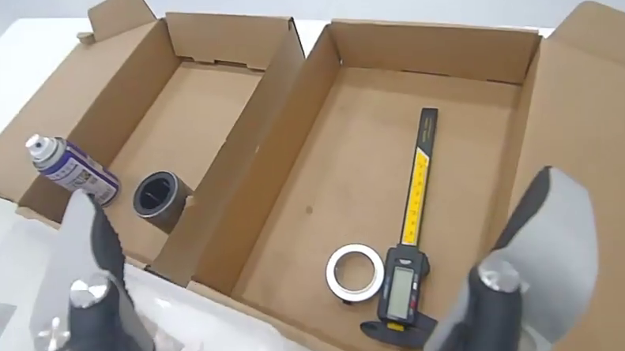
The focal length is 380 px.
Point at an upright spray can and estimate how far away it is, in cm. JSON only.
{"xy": [66, 162], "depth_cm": 39.9}
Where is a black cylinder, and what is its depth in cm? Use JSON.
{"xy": [160, 198], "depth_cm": 38.1}
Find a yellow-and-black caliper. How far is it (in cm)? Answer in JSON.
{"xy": [412, 230], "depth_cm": 33.2}
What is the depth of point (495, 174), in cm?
34.4
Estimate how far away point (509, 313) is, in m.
0.075
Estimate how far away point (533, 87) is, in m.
0.305
